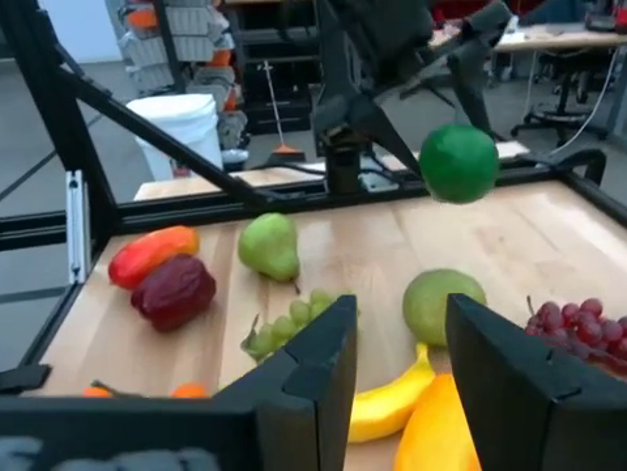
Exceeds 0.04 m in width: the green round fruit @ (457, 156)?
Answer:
yep
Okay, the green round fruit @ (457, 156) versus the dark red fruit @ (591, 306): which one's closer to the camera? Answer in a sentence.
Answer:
When the green round fruit @ (457, 156) and the dark red fruit @ (591, 306) are compared by distance to the camera, the closer is the green round fruit.
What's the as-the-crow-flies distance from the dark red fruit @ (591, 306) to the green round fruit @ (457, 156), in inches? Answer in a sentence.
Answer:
The Euclidean distance from the dark red fruit @ (591, 306) to the green round fruit @ (457, 156) measures 7.9 in.
